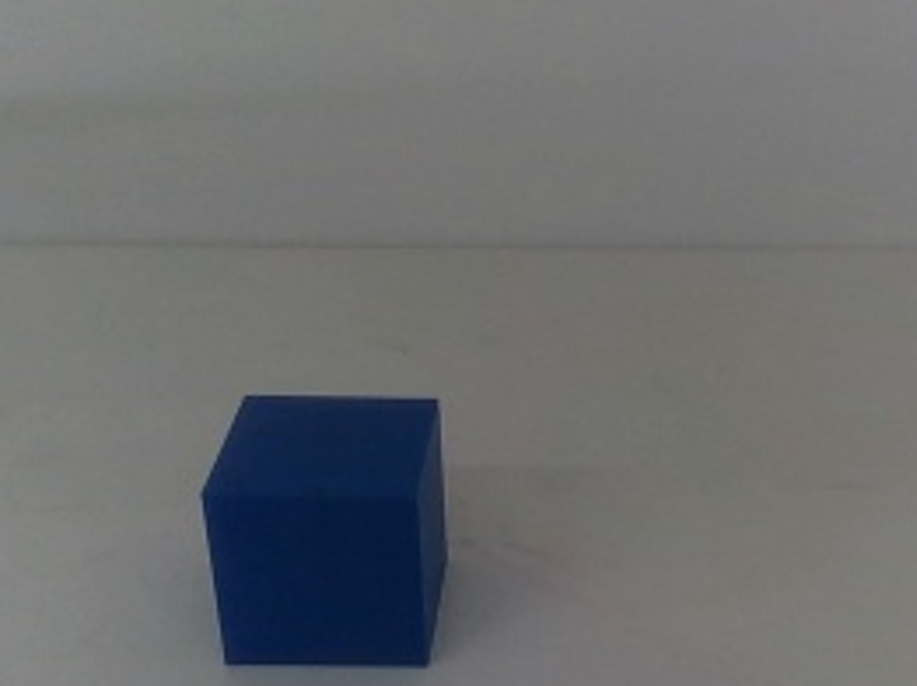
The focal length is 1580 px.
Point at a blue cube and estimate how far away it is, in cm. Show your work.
Position in the image: (327, 516)
Endpoints: (325, 400), (325, 663)
Size in the image = 663 − 400 = 263 px
Physical size ≈ 6.8 cm
Distance = focal length × physical size / size in the image = 1580 × 6.8 / 263 = 40.9 cm
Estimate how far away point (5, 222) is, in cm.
65.1
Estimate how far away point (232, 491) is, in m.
0.379
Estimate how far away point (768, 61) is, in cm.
63.0
